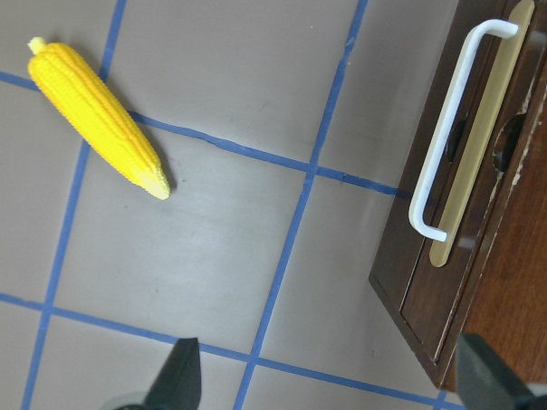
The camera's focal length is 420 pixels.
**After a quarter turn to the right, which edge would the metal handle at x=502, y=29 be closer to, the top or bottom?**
bottom

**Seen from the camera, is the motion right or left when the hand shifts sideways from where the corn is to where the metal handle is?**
right

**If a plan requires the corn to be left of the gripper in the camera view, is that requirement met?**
yes

